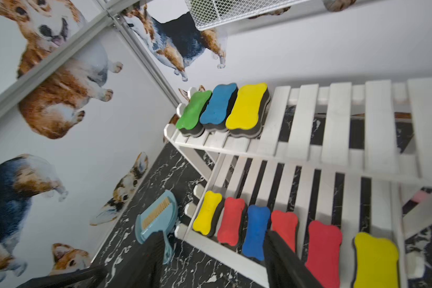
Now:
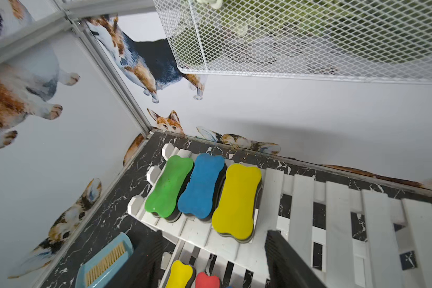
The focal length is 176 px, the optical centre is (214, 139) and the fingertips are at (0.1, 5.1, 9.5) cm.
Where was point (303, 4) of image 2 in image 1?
out of view
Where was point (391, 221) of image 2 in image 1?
[390, 98]
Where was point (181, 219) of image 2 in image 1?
[205, 134]
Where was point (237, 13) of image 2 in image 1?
out of view
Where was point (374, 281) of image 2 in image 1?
[367, 141]
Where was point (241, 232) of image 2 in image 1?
[248, 124]
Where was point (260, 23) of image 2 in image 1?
out of view
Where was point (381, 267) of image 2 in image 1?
[375, 131]
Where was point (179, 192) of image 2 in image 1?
[200, 112]
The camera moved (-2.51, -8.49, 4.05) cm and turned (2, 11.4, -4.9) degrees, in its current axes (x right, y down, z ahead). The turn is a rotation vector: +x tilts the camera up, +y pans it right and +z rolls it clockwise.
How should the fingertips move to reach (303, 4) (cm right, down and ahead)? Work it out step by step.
Match in image 1: out of view, so can't triangulate
Depth by eye ~ 17.9 cm
Right of the camera ~ 9.1 cm
Down from the camera ~ -12.8 cm
Offset = (right, down, depth) - fingertips = (9.1, -12.8, 17.9) - (0.1, 5.1, 9.5) = (9.0, -17.9, 8.4) cm
Between the fingers? no
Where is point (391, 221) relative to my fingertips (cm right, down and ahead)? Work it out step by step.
Match in image 1: (390, 98)
Lens distortion: small, but non-square pixels can throw off triangulation
Depth by eye ~ 15.7 cm
Right of the camera ~ 15.8 cm
Down from the camera ~ 6.8 cm
Offset = (right, down, depth) - fingertips = (15.8, 6.8, 15.7) - (0.1, 5.1, 9.5) = (15.7, 1.7, 6.2) cm
Between the fingers? no
